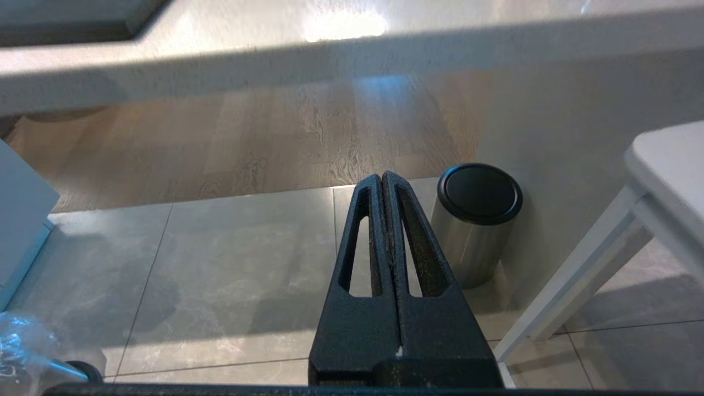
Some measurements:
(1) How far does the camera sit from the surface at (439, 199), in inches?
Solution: Looks like 33.6 in.
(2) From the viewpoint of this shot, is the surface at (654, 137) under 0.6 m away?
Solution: yes
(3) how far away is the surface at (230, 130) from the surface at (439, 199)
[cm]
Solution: roughly 102.1 cm
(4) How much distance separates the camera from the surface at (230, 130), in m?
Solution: Roughly 1.499 m.
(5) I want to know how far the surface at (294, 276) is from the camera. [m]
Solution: About 1.051 m from the camera.
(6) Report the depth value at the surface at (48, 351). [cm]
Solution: It's about 75.7 cm away.
